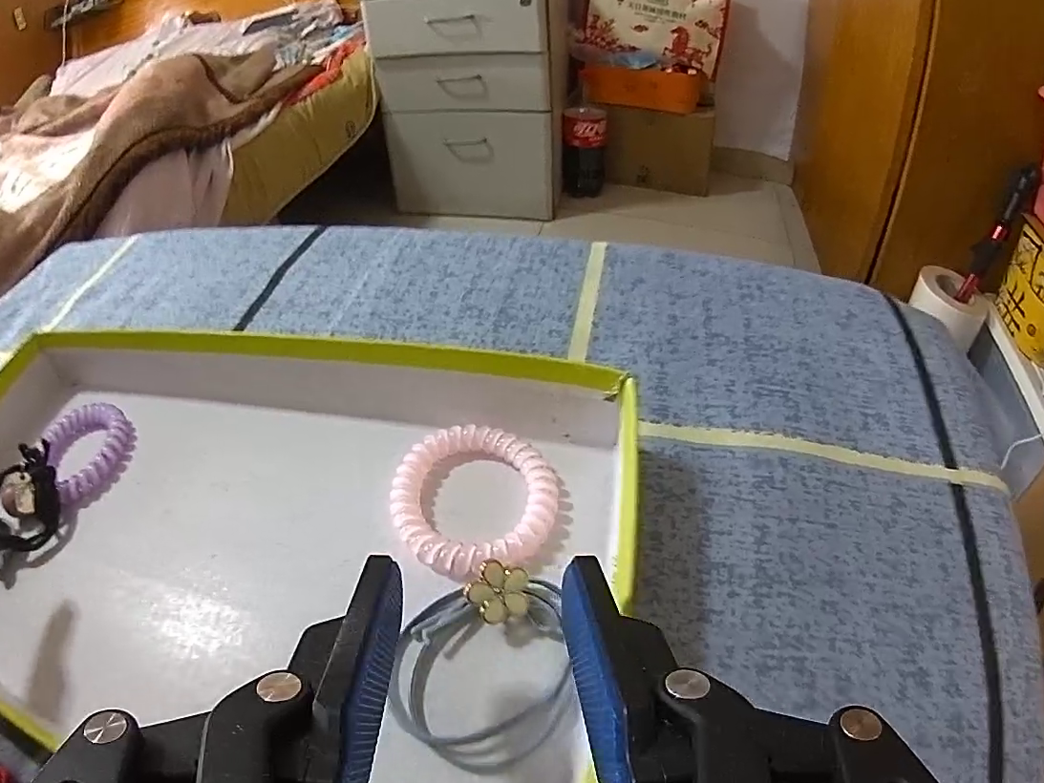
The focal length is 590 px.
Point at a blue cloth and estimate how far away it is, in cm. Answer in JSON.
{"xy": [813, 581], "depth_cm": 15.2}
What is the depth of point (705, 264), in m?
0.261
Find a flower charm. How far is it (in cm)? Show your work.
Pixel: (494, 594)
Edges: (495, 624), (497, 561)
Apparent size = √((497 − 495)² + (624 − 561)²) = 63 px
Physical size ≈ 1.7 cm
Distance from the camera = focal length × physical size / apparent size = 590 × 1.7 / 63 = 15.9 cm
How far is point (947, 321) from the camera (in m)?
0.668
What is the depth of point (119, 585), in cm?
16.8
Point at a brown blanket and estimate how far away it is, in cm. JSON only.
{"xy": [176, 102], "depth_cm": 72.3}
